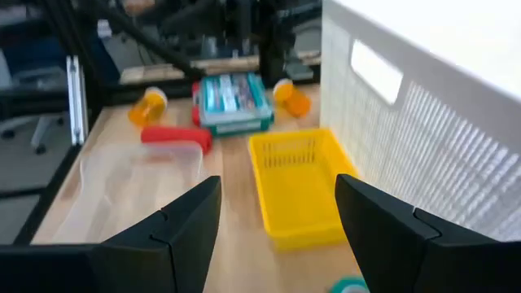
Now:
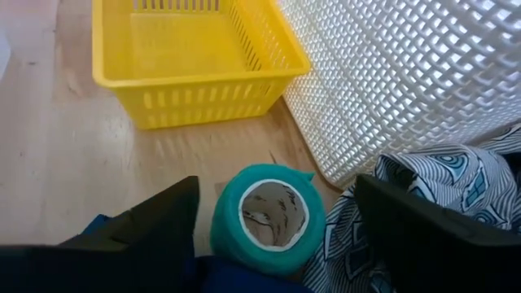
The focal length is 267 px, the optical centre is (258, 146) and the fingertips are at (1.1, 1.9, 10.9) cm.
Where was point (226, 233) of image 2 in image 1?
out of view
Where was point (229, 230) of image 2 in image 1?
out of view
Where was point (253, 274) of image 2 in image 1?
out of view
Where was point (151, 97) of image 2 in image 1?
[289, 238]
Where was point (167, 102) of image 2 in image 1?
[296, 240]
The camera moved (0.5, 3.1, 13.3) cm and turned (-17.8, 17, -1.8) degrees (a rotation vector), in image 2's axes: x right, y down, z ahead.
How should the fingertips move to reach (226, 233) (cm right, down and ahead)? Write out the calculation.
Match in image 1: out of view, so can't triangulate
Depth ≈ 10.1 cm
Right of the camera = (x - centre x) · depth / focal length = (226 - 258) · 10.1 / 267 = -1.2 cm
Down from the camera = (y - centre y) · depth / focal length = (233 - 146) · 10.1 / 267 = 3.3 cm
From the fingertips = (right, down, depth) - fingertips = (-1.2, 3.3, 10.1) - (1.1, 1.9, 10.9) = (-2.3, 1.4, -0.8) cm
Is that point where the fingertips would close? maybe
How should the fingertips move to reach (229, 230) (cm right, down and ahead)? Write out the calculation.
Match in image 1: out of view, so can't triangulate
Depth ≈ 10.0 cm
Right of the camera = (x - centre x) · depth / focal length = (229 - 258) · 10.0 / 267 = -1.1 cm
Down from the camera = (y - centre y) · depth / focal length = (230 - 146) · 10.0 / 267 = 3.1 cm
From the fingertips = (right, down, depth) - fingertips = (-1.1, 3.1, 10.0) - (1.1, 1.9, 10.9) = (-2.2, 1.2, -0.9) cm
Is that point where the fingertips would close? maybe
